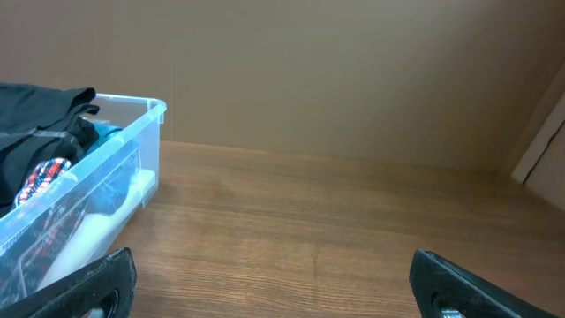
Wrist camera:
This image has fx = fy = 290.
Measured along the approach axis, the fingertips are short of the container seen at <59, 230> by 0.121 m.
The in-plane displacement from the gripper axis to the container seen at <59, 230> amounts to 0.188 m to the left and 0.086 m down.
